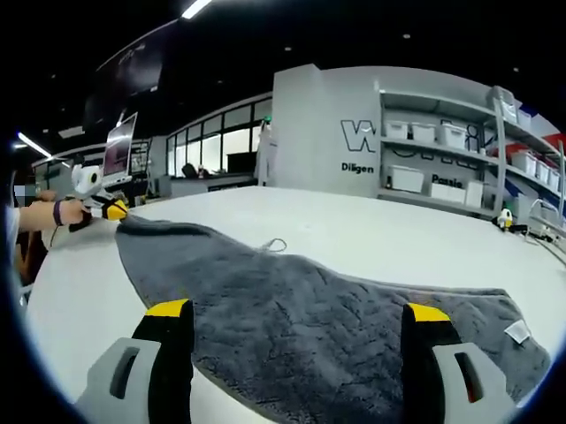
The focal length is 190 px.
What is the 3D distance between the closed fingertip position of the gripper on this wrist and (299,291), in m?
0.055

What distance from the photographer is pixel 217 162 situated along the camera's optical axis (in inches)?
180.15

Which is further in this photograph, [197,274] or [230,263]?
[230,263]

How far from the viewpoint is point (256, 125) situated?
3.707m

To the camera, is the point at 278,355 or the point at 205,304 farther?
the point at 205,304

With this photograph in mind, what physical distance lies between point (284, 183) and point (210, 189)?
1.167 metres

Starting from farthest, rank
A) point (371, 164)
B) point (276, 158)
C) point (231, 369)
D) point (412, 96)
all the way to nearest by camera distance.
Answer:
point (276, 158)
point (371, 164)
point (412, 96)
point (231, 369)

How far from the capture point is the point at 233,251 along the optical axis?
26.4cm

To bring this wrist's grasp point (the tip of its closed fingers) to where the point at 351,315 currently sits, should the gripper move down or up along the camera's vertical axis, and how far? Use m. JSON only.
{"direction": "down", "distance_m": 0.029}

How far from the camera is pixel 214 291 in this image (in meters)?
0.173

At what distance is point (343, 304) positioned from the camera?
0.162m

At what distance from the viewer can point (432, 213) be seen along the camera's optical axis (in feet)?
2.075

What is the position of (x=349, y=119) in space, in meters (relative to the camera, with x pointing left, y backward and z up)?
(-0.796, -2.306, 1.442)

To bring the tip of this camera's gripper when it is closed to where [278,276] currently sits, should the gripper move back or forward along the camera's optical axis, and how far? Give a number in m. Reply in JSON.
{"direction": "forward", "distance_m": 0.077}

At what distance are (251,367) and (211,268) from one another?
149mm

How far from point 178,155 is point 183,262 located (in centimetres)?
726.6

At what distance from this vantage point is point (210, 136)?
14.986ft

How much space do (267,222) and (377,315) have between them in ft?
1.127

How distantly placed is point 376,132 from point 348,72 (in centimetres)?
108.3

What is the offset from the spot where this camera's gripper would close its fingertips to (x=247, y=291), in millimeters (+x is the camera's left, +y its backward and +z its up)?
(59, -50, -16)

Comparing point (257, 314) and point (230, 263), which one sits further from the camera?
point (230, 263)

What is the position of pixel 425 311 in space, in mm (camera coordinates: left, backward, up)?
(-77, -80, -53)

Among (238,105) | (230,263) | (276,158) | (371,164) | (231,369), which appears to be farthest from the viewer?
(238,105)

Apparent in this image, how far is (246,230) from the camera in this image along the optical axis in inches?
15.24

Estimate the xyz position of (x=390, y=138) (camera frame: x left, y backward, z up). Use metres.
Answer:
(-0.994, -1.612, 0.853)

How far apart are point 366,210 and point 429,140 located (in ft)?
5.613

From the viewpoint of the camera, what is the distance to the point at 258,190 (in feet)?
3.402
